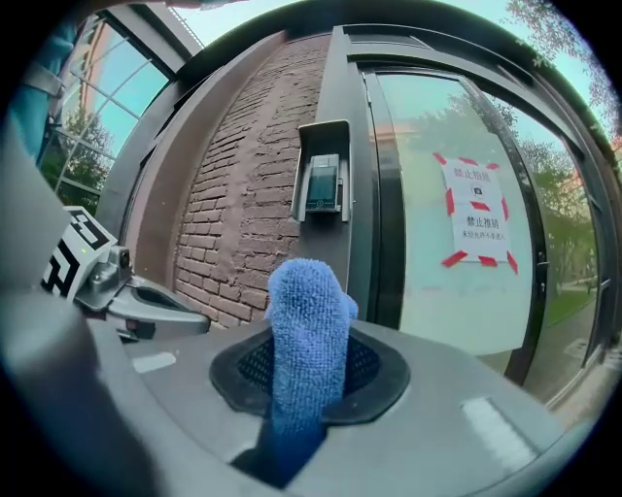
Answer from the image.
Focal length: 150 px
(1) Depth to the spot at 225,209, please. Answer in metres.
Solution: 0.600
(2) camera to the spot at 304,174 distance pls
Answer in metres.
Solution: 0.356
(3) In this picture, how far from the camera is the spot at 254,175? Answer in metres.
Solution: 0.590
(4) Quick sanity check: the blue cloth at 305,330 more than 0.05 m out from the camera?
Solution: Yes
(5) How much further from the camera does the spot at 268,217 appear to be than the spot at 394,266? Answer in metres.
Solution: 0.093
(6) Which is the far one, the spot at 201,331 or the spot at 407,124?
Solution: spot at 407,124
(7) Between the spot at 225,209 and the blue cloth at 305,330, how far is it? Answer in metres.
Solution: 0.697
